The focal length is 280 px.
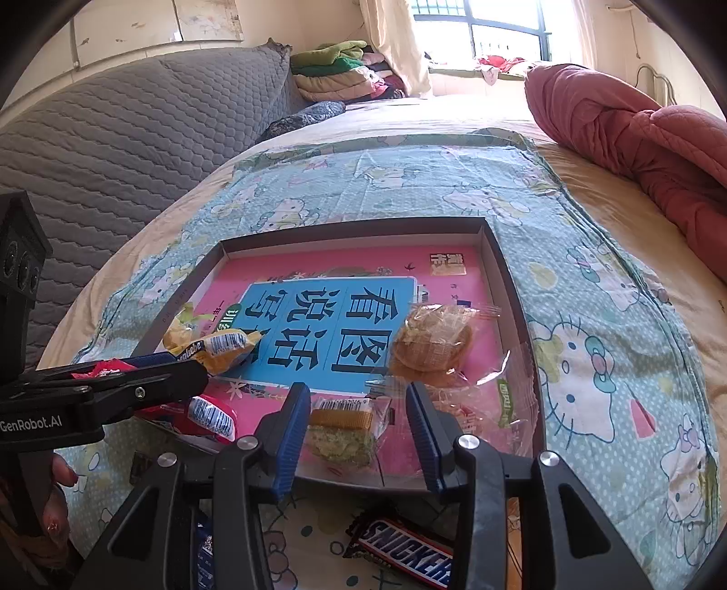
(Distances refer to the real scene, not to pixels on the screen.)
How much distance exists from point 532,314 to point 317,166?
19.35 inches

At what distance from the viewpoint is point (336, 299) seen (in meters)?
0.23

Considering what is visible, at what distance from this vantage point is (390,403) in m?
0.15

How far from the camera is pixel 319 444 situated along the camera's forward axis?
0.420 ft

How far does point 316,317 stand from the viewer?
0.730 feet

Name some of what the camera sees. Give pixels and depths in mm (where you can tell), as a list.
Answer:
- wrapped sandwich cake (346,431): 128 mm
- clear-wrapped round cakes (430,340)

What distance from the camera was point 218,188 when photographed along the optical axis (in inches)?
22.37

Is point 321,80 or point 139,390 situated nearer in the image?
point 139,390

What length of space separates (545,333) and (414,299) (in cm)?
10.9

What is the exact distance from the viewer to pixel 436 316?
6.42 inches

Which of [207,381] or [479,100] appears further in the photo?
[479,100]

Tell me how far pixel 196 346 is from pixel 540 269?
0.30m

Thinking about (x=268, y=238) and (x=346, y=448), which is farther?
(x=268, y=238)

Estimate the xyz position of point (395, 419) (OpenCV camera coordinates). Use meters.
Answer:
(0.019, 0.055, 0.144)

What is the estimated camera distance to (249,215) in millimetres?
411

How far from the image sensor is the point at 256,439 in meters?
0.08

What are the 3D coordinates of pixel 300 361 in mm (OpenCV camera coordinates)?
(-43, 31, 195)

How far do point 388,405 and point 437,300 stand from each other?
0.10 m
